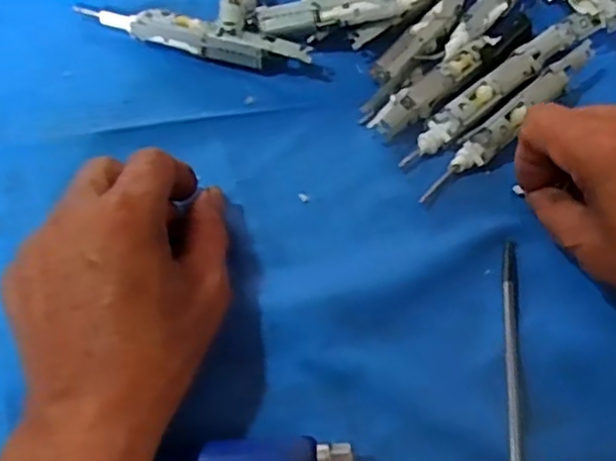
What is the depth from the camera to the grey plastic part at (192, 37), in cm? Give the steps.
Edges: (75, 6), (311, 63)
Actual size across the line of sight ≈ 14.6 cm
Size in pixels = √((311 - 75)² + (63 - 6)²) = 243 px
Focal length ≈ 660 px
Distance from the camera = focal length · actual size / size in pixels = 660 · 14.6 / 243 = 39.7 cm
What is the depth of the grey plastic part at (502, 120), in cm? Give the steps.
Edges: (418, 201), (593, 53)
Actual size across the line of sight ≈ 13.1 cm
Size in pixels = √((593 - 418)² + (201 - 53)²) = 229 px
Distance from the camera = focal length · actual size / size in pixels = 660 · 13.1 / 229 = 37.8 cm
